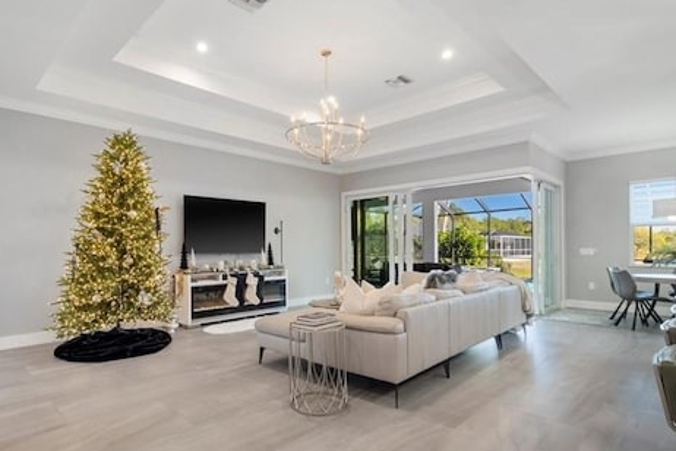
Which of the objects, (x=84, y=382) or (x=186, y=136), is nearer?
(x=84, y=382)

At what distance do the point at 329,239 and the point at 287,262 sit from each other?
1.35m

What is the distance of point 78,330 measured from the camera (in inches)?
160

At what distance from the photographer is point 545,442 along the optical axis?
8.06 ft

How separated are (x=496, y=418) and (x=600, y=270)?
238 inches

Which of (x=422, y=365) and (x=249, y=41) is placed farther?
(x=249, y=41)

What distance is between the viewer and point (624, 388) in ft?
11.3

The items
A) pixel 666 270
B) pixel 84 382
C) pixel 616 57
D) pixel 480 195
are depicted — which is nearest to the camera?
pixel 84 382

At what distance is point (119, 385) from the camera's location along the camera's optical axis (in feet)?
10.5

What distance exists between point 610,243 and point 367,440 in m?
7.03

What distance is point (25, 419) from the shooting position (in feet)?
8.15

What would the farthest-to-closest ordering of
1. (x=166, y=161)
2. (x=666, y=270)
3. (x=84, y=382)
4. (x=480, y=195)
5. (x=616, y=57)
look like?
(x=480, y=195), (x=666, y=270), (x=166, y=161), (x=616, y=57), (x=84, y=382)

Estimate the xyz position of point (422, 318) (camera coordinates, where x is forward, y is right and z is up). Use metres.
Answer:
(3.29, 0.68, -0.78)

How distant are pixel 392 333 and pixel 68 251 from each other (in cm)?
429

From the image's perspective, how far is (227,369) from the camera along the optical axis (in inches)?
147

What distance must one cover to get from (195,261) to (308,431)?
4301 millimetres

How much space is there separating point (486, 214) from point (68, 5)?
9.20 metres

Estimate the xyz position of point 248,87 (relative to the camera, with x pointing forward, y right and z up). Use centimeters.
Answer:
(556, -128, 190)

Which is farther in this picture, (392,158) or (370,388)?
(392,158)

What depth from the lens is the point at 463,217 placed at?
10.5m

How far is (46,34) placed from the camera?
3.31 m

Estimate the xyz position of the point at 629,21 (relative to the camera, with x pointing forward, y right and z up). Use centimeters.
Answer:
(358, 233, 162)

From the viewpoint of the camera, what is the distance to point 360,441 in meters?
2.38
